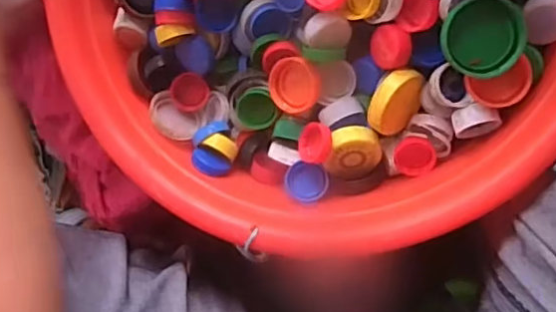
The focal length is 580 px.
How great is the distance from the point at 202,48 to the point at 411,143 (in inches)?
6.73

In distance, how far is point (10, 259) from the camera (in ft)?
0.959

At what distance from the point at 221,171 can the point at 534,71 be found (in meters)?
0.230

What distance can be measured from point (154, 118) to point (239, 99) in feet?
0.217

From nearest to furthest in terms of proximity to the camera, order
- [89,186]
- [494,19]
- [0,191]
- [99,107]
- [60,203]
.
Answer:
[0,191]
[494,19]
[99,107]
[89,186]
[60,203]

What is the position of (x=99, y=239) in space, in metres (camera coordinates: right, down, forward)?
(-0.138, 0.064, 0.450)

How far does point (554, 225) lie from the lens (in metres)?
0.351

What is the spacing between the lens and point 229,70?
45.9cm

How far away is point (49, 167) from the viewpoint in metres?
0.732

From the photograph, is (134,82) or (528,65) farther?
(134,82)

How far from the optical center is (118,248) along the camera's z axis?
0.435m

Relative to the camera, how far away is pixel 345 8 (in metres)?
0.404

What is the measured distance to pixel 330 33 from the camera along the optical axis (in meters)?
0.396

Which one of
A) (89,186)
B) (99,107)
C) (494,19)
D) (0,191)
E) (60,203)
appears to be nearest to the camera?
(0,191)

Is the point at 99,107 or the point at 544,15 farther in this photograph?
the point at 99,107

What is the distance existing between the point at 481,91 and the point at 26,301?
296 mm

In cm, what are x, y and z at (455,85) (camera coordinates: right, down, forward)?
(12.1, -4.8, 40.0)

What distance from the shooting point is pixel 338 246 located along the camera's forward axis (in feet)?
1.286

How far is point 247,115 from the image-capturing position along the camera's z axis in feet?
1.468

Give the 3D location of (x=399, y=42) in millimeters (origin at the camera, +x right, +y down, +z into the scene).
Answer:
(80, -75, 388)

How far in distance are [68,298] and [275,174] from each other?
0.175 meters

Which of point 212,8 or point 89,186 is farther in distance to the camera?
point 89,186

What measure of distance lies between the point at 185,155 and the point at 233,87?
0.063 meters
